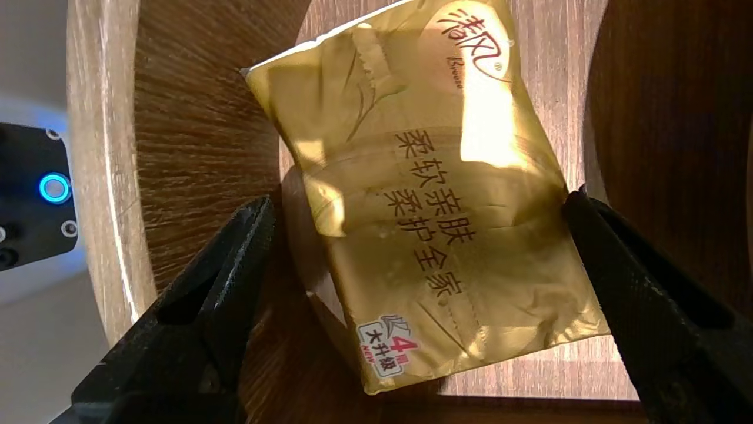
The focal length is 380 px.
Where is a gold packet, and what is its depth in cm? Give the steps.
Pixel: (396, 102)
Edge pixels: (316, 228), (552, 152)
Apparent span = sqrt((552 - 316)^2 + (228 - 152)^2) = 248 px
Real span ≈ 8.4 cm
Distance = focal length * real span / apparent span = 380 * 8.4 / 248 = 12.9 cm
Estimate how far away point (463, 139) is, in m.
0.12
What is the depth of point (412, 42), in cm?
12.3
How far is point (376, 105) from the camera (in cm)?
12.5
